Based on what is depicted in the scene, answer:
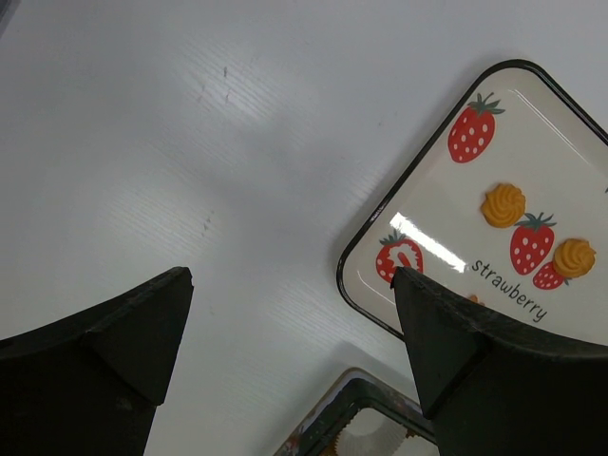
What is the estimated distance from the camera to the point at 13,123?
29.8cm

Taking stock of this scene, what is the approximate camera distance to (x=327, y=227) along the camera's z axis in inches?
13.61

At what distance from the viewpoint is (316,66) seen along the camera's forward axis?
1.014ft

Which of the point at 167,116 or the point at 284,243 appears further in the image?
the point at 284,243

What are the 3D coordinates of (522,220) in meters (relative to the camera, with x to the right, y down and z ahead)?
(0.212, -0.012, 0.361)

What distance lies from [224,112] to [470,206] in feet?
0.790

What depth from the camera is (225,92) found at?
0.307 metres

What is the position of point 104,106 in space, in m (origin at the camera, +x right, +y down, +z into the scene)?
(-0.165, -0.104, 0.302)

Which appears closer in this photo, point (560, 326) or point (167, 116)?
point (167, 116)

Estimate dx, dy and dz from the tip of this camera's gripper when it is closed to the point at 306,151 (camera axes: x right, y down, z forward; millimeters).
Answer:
(5, -88, 176)

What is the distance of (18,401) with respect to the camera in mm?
60

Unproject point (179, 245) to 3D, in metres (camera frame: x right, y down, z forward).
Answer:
(-0.116, 0.011, 0.337)

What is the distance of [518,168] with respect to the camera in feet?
1.134

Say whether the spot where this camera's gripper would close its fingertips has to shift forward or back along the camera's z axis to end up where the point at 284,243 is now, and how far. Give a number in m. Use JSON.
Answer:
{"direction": "forward", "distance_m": 0.197}

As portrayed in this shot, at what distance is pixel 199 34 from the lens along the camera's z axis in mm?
295

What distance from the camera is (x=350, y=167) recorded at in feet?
1.093

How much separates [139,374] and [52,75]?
0.295 m

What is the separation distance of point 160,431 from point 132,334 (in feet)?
1.169

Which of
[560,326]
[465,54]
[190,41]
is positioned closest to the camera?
[190,41]

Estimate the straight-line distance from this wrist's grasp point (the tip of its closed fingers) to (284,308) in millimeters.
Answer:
222

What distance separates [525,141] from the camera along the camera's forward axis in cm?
33.9

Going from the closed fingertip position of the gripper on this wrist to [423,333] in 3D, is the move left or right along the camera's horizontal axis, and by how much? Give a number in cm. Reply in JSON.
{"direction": "right", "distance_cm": 4.3}

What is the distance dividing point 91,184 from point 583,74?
17.52 inches

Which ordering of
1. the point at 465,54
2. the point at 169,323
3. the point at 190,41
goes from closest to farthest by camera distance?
the point at 169,323 < the point at 190,41 < the point at 465,54

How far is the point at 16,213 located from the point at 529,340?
1.255ft

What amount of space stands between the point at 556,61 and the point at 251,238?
1.031ft
